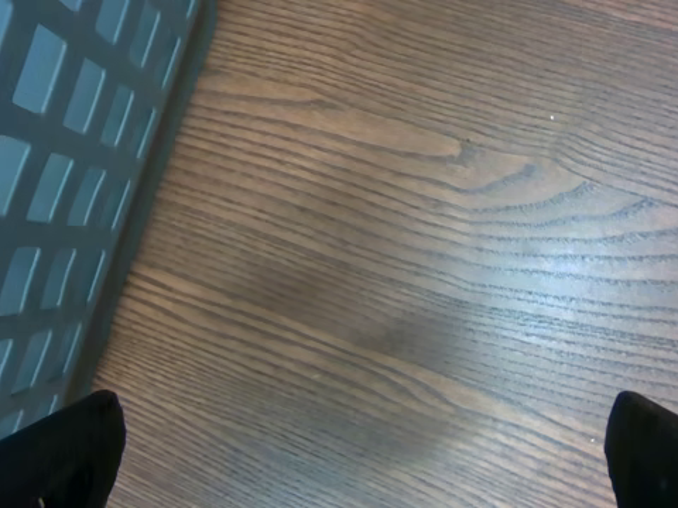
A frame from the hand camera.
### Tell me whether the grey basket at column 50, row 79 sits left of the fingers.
Yes.

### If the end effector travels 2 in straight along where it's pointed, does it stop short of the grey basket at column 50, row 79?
Yes.

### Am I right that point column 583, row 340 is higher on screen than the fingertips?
Yes.

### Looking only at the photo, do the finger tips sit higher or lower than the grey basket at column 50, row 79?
Lower.

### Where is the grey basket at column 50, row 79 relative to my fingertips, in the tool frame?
Left 3.9 in, up 2.3 in, forward 3.4 in.

